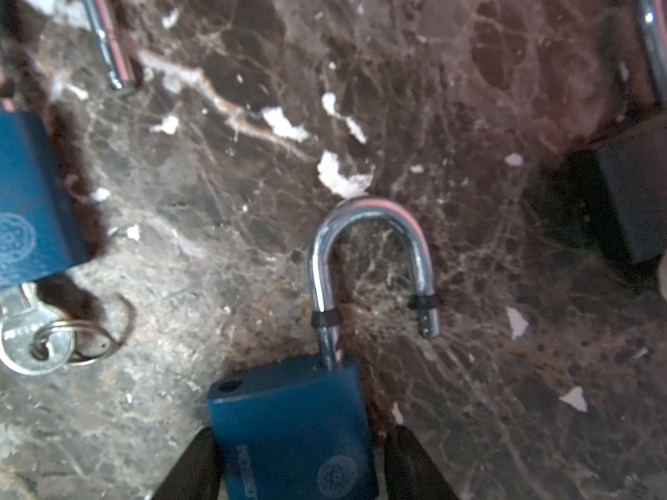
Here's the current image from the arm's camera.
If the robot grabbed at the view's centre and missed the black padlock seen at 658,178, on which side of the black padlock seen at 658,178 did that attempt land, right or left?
left
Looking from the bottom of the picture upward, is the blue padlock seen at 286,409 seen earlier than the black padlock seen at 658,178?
yes
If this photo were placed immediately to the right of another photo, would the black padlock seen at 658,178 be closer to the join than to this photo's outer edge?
no
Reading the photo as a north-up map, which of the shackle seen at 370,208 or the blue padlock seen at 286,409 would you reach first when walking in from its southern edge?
the blue padlock
